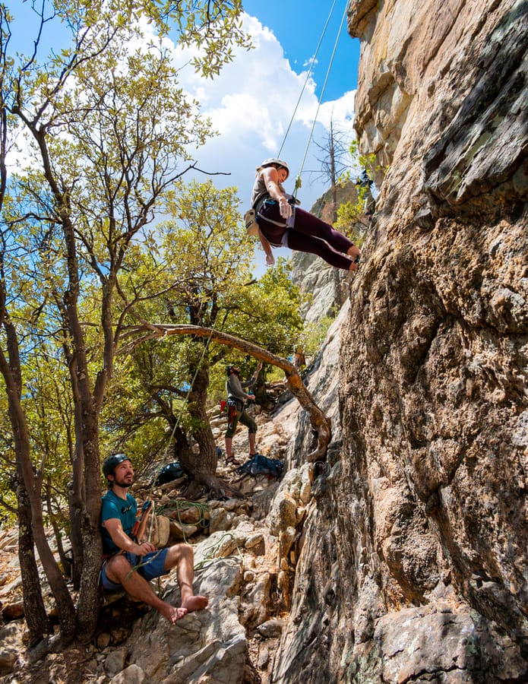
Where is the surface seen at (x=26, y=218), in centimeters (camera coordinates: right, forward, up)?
(-319, 591, 166)

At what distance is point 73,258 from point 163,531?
404 cm

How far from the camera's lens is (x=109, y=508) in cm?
512

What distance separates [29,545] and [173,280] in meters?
4.43

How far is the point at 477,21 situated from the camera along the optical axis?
3020 millimetres

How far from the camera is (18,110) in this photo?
17.9 feet

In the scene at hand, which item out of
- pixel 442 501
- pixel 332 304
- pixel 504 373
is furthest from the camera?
pixel 332 304

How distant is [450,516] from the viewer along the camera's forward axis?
7.53ft

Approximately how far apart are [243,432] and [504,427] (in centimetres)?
1129

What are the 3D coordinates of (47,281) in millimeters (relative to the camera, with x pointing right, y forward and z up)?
(-2943, 5973, 821)

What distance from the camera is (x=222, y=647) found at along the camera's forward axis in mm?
3986

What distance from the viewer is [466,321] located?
7.18 feet

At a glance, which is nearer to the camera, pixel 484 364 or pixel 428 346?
pixel 484 364

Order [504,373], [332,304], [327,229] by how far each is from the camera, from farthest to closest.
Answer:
[332,304] > [327,229] > [504,373]

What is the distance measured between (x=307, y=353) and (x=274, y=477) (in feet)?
21.5

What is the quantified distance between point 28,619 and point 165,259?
18.9 ft

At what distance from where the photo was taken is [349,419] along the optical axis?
3.94 metres

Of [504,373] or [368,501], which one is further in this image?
[368,501]

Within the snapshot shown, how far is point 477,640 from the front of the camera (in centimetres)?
193

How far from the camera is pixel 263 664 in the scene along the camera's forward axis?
4219 millimetres

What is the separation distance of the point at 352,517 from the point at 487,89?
3091 mm

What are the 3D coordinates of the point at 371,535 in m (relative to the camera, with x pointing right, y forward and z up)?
(0.78, 3.16, -1.39)

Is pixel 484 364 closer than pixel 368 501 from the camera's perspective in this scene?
Yes
